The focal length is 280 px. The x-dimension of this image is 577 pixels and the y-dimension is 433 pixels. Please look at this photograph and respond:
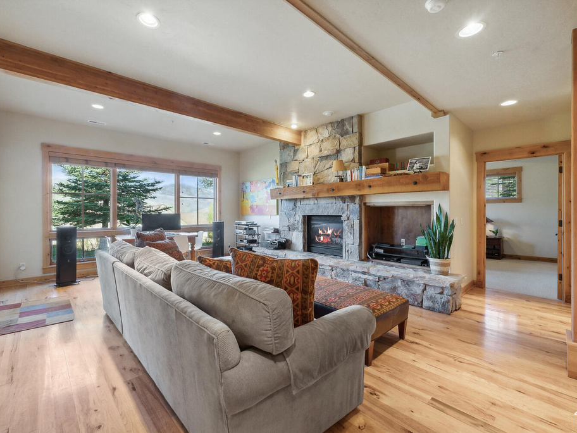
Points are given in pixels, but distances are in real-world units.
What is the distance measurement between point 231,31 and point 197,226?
4780 millimetres

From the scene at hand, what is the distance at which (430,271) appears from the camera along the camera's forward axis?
3525 millimetres

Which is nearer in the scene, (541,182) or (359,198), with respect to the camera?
(359,198)

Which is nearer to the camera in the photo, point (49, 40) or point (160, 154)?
point (49, 40)

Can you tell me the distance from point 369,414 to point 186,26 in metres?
2.93

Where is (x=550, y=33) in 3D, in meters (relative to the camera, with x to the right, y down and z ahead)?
(1.94, -1.36, 2.13)

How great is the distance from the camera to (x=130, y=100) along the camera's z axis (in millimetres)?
2977

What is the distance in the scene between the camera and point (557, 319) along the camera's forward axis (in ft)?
10.1

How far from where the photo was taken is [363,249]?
13.9 feet

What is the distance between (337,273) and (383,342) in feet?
5.50

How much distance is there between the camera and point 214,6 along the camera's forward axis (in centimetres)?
191

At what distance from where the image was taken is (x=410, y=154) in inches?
172

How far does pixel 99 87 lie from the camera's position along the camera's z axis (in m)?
2.76

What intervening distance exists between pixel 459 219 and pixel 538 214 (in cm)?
439

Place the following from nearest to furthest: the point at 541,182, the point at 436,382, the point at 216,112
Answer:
the point at 436,382
the point at 216,112
the point at 541,182

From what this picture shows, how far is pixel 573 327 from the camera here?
2.05 meters

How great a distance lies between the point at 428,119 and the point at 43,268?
626 cm

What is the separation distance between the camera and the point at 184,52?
247 cm

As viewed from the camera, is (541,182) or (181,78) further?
(541,182)

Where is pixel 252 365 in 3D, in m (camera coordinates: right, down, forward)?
(-0.14, 0.57, 1.05)

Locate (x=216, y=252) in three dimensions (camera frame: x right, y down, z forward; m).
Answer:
(-1.63, 0.81, 6.18)

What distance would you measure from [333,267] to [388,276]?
2.83 ft

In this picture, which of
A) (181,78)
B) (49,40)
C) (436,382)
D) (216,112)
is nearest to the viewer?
(436,382)
